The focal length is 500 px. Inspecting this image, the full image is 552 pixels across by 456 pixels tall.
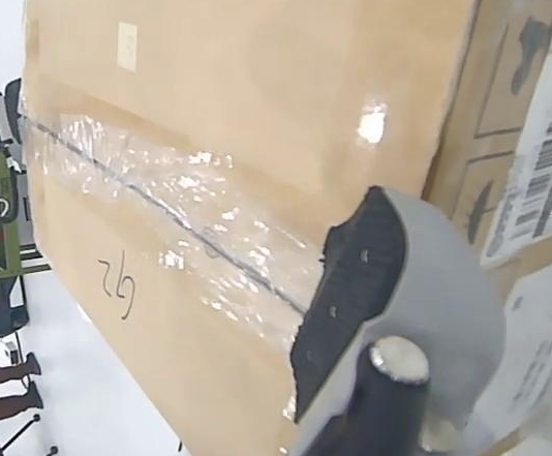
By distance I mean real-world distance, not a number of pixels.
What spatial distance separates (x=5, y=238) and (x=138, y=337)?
1857 millimetres

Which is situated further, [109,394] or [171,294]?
[109,394]

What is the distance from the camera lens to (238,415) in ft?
0.699

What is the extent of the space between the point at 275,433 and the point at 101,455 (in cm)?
270.3

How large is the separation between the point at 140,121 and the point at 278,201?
90mm

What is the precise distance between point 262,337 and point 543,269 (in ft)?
0.329

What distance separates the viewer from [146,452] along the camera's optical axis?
2.101 metres

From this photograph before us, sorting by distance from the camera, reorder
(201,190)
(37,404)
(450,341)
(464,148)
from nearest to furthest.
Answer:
1. (450,341)
2. (464,148)
3. (201,190)
4. (37,404)

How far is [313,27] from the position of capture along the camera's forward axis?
5.89 inches

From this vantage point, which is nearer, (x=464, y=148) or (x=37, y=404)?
(x=464, y=148)

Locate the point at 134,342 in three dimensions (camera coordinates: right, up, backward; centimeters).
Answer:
(-7.7, -6.5, -26.8)

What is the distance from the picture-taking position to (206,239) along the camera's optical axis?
0.204m

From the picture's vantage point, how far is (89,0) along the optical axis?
0.236 meters

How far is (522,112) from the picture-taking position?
0.148 meters

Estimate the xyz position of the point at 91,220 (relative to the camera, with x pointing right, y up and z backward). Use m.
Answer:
(-0.111, 0.003, -0.284)

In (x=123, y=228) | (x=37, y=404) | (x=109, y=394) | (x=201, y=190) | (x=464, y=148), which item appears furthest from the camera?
(x=37, y=404)

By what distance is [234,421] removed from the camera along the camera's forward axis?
0.216 meters

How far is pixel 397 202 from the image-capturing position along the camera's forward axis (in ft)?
0.324

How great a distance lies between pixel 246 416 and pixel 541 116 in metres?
0.146

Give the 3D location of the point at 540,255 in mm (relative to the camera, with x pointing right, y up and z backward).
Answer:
(86, -9, -195)

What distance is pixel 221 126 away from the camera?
0.186 m

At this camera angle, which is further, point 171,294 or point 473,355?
point 171,294

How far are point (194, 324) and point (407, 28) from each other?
14.7 centimetres
